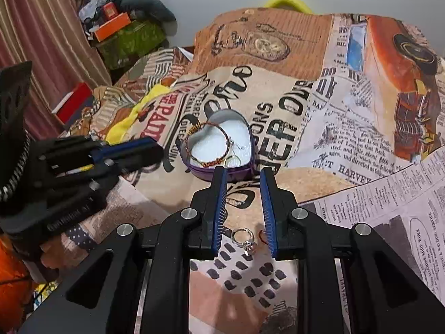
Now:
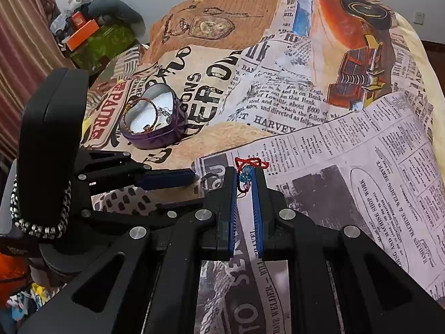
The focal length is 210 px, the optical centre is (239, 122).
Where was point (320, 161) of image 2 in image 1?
[389, 211]
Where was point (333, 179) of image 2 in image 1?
[397, 228]
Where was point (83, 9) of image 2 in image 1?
[116, 0]
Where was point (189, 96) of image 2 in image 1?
[260, 127]
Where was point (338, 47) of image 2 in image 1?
[390, 88]
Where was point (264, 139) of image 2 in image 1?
[348, 190]
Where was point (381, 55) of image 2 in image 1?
[428, 103]
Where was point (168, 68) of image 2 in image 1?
[226, 87]
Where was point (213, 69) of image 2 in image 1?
[286, 102]
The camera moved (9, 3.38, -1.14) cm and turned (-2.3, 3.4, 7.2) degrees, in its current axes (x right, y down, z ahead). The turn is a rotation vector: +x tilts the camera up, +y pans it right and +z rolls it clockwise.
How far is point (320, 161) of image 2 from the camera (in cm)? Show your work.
Match in image 1: (389, 211)
Lens distortion: too large to triangulate
Depth by eye ≈ 20.9 cm
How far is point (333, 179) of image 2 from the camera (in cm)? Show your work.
Match in image 1: (397, 228)
Lens distortion: too large to triangulate
Depth by eye ≈ 19.3 cm
